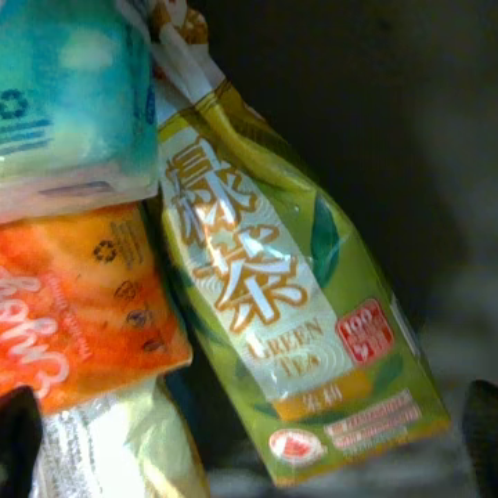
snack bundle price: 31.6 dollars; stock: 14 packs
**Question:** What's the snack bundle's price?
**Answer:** 31.6 dollars

**Question:** Along the approach direction, how far is the tea carton at (288,318) past the fingertips?
**Answer:** roughly 2.4 cm

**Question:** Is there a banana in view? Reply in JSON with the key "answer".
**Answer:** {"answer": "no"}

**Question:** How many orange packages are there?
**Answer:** Just one

**Question:** To get the tool pointing straight at the tea carton at (288,318), which way do I go and by how much?
**Answer:** right by 0.9 cm; up by 0.7 cm

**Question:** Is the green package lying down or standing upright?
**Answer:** The green package is lying down.

